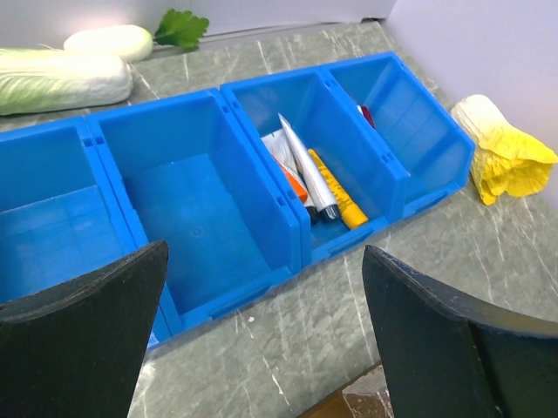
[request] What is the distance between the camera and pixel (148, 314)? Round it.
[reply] Roughly 13 centimetres from the viewpoint.
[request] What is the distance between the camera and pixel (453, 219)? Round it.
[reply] Roughly 55 centimetres from the viewpoint.
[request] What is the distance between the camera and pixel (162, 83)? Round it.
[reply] Roughly 55 centimetres from the viewpoint.
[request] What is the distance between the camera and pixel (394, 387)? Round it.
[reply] Roughly 11 centimetres from the viewpoint.
